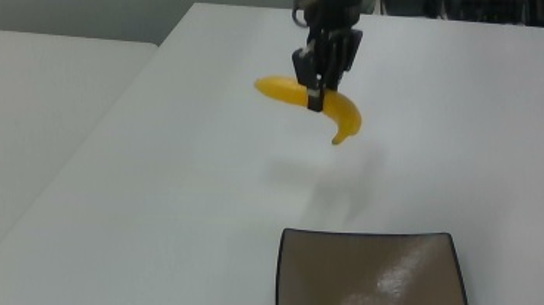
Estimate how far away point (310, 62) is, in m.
1.205
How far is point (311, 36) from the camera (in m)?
1.214
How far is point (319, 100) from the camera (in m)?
1.272
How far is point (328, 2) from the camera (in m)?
1.176
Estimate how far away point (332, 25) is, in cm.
119.2
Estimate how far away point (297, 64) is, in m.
1.221
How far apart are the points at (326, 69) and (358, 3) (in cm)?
9.7
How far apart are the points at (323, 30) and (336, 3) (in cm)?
3.9
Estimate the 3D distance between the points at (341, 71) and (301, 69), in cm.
8.2
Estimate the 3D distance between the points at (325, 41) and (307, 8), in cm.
5.1
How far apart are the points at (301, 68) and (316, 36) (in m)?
0.047
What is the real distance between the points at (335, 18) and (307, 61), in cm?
6.5
